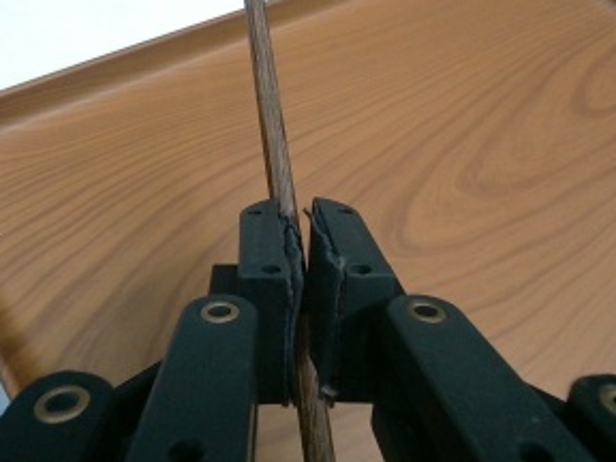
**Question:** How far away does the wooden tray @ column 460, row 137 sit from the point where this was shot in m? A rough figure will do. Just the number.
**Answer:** 0.21

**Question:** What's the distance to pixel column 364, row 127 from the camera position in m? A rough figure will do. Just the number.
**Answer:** 0.20

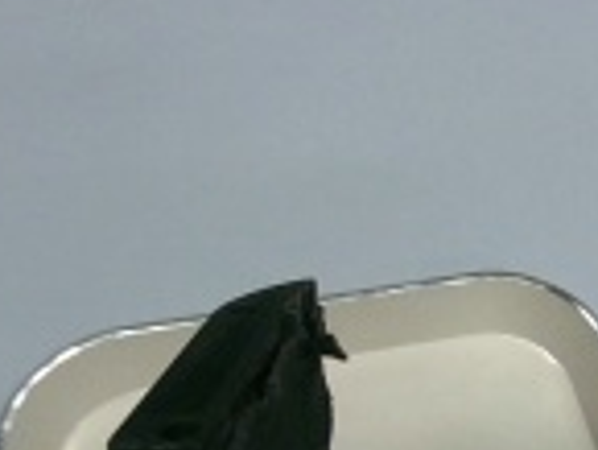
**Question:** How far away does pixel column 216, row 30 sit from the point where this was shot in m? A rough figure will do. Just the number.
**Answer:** 0.35

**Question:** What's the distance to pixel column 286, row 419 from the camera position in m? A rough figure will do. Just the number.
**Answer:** 0.09

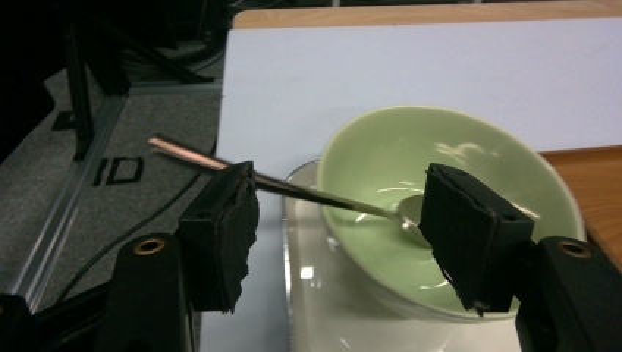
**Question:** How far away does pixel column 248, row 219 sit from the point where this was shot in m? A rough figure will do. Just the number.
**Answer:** 0.09

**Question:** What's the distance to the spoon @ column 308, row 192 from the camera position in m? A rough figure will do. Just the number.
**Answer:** 0.13

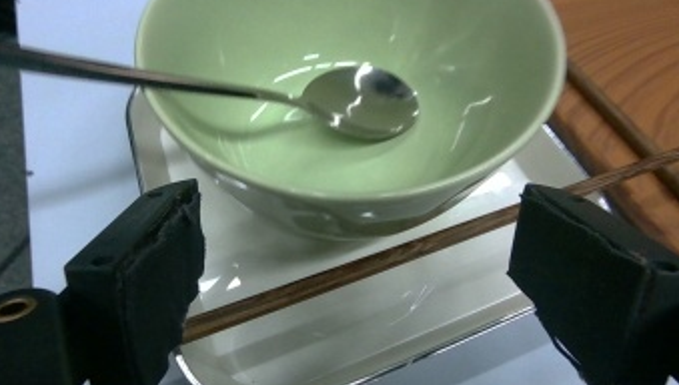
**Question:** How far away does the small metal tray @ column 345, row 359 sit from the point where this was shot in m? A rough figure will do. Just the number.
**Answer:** 0.14

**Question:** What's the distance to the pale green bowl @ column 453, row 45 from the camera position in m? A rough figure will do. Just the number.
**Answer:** 0.17

